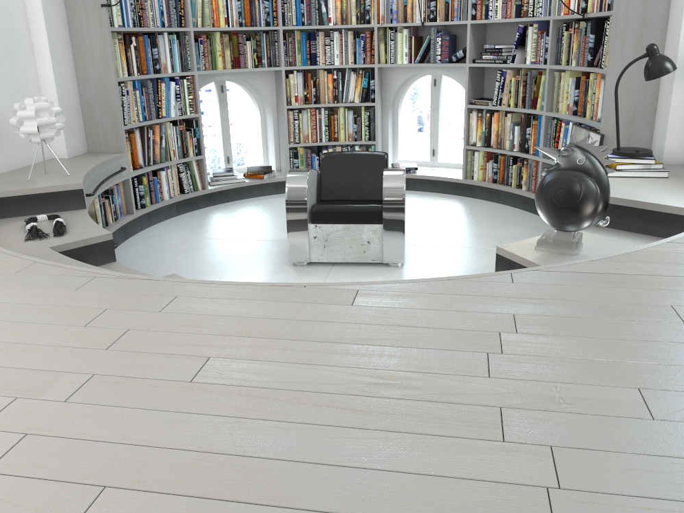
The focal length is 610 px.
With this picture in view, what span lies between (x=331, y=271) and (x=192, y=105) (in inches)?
94.9

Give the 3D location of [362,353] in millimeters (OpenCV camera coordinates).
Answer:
(56, 270, 1701)

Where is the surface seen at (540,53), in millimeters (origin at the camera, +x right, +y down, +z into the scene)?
(1675, -1710, 5095)

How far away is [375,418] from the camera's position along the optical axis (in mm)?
1414

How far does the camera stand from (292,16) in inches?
233

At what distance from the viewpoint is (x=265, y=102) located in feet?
21.2

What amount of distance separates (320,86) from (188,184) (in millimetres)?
1670

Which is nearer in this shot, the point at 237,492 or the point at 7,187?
the point at 237,492

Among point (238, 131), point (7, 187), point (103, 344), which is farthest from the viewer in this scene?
point (238, 131)

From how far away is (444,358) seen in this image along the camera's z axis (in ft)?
5.46

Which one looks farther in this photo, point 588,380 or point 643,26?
point 643,26

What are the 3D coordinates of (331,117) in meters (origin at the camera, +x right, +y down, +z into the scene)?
(-0.11, -1.45, 6.30)

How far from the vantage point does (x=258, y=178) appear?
6.28 metres

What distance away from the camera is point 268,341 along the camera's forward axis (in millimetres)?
1785

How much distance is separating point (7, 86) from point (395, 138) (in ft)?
12.6

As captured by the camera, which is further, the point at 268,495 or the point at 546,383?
the point at 546,383

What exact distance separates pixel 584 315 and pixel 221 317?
1.13 meters

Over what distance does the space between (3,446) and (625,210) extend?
2.97 meters

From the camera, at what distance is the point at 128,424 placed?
4.65 ft

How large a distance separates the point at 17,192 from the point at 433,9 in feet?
13.0

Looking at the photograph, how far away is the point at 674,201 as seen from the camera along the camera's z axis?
3100 mm

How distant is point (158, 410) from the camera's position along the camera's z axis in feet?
4.83

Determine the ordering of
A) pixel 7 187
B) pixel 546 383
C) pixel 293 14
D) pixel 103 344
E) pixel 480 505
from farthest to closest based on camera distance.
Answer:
pixel 293 14 → pixel 7 187 → pixel 103 344 → pixel 546 383 → pixel 480 505
